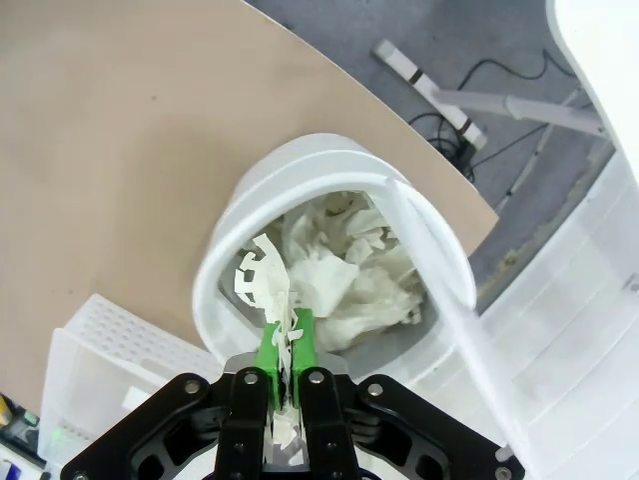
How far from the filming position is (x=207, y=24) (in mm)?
219

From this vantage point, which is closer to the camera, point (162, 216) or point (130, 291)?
point (162, 216)

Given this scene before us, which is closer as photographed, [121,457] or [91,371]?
[121,457]

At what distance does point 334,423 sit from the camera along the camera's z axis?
0.274ft

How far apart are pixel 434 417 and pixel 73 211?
0.316 meters

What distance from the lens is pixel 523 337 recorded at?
1.197 meters

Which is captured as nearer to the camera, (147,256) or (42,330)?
(147,256)

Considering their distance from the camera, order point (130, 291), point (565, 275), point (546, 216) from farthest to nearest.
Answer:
point (546, 216) → point (565, 275) → point (130, 291)

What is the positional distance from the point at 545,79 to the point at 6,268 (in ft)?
5.211

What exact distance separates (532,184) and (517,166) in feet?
0.390

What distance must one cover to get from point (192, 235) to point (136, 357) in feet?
0.377

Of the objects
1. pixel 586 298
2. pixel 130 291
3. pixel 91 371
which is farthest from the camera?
pixel 586 298

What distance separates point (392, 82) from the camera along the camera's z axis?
3.516 ft

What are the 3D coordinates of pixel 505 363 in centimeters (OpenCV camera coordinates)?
(69.5, 42.8, 119.4)

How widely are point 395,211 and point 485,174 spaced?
1267 millimetres

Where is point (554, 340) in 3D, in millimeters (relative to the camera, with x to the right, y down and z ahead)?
(831, 324, 1073)

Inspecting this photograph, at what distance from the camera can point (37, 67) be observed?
20.7 cm

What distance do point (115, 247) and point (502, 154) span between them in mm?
1311

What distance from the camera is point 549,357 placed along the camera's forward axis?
41.32 inches

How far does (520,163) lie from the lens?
48.65 inches

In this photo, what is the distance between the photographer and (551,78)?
1092 millimetres

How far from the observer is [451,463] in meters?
0.073

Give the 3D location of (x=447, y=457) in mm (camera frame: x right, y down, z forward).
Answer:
(31, 51, 75)
